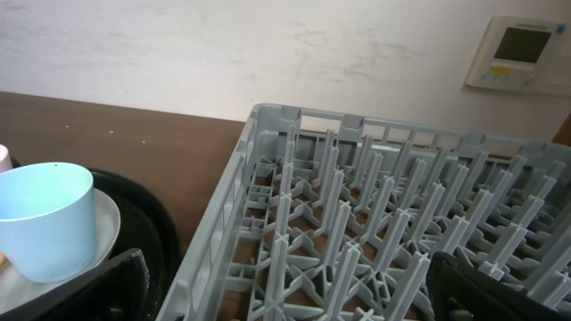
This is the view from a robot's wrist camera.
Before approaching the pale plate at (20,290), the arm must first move 0.22 metres to the left and 0.13 metres down.
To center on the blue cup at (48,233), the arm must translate left.
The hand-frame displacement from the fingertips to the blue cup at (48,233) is 0.17 metres to the left, 0.06 metres down and 0.10 metres forward.
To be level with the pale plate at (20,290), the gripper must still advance 0.10 metres.
